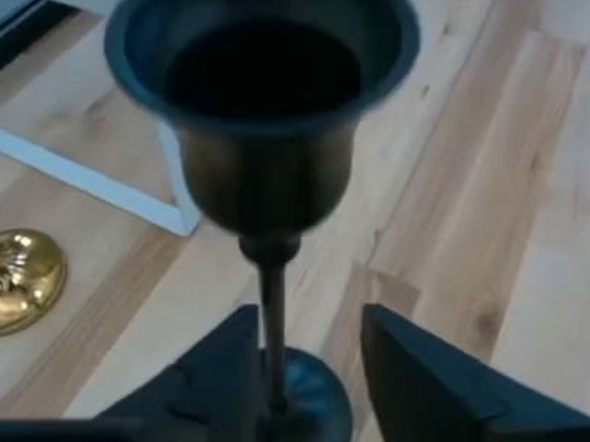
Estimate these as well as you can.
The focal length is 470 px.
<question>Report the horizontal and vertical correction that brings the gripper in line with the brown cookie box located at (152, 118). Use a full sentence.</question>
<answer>I'd need a view that shows the brown cookie box, and this one doesn't.</answer>
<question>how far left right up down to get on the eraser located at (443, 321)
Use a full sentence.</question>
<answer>I can't tell, because I don't see any eraser.</answer>
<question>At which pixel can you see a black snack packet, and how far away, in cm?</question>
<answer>There isn't a black snack packet in this view.</answer>
